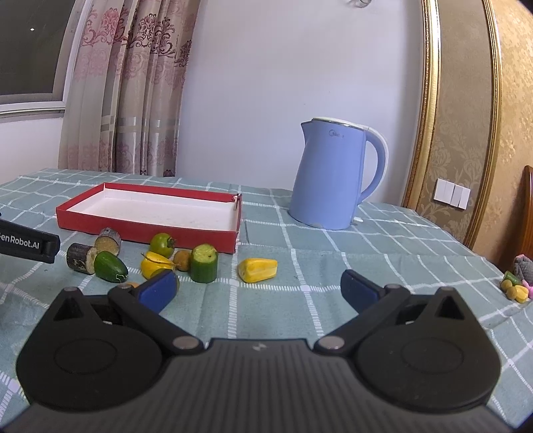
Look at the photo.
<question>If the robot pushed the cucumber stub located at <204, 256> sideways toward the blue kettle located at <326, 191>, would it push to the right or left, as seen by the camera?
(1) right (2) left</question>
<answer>(1)</answer>
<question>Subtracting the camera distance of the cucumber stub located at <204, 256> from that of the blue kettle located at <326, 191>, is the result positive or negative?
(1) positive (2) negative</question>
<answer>(1)</answer>
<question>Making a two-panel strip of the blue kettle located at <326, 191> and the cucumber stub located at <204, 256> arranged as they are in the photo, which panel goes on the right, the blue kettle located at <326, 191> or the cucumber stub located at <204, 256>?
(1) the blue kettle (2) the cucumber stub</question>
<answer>(1)</answer>
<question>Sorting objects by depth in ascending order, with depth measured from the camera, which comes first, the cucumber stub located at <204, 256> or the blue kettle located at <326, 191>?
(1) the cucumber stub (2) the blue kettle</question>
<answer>(1)</answer>
